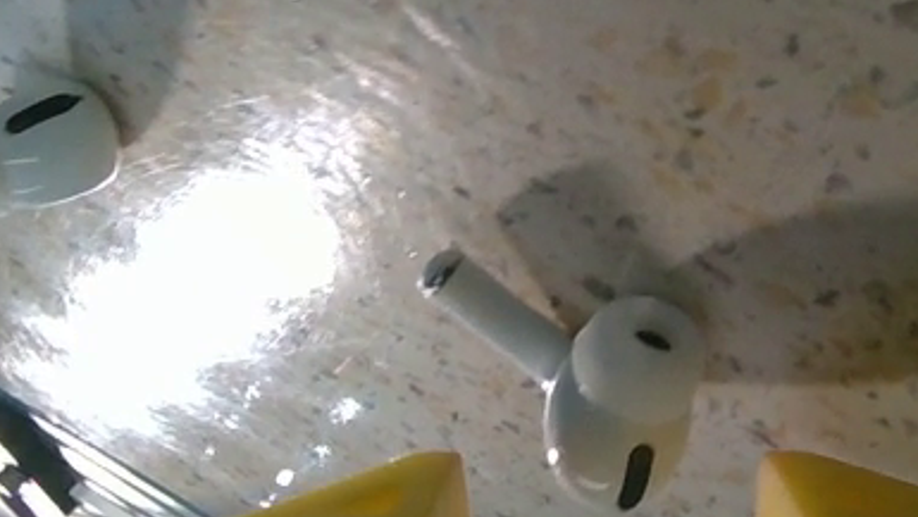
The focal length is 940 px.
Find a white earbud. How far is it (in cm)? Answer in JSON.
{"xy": [46, 148], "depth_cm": 11.7}
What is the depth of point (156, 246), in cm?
15.0
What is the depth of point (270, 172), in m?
0.11
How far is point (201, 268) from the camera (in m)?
0.14
